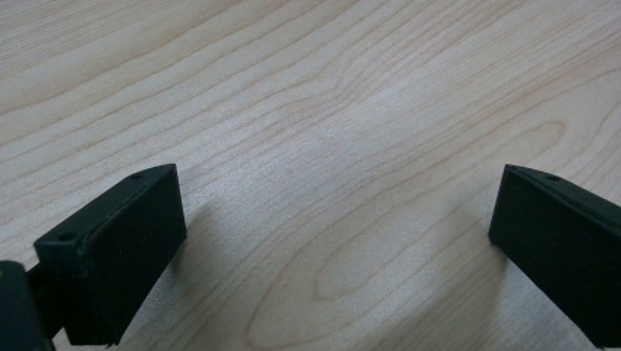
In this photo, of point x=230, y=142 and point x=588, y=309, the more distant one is point x=230, y=142.
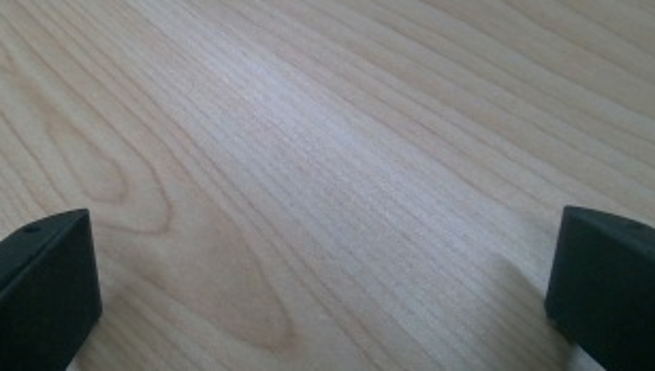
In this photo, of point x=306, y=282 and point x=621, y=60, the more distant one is point x=621, y=60.
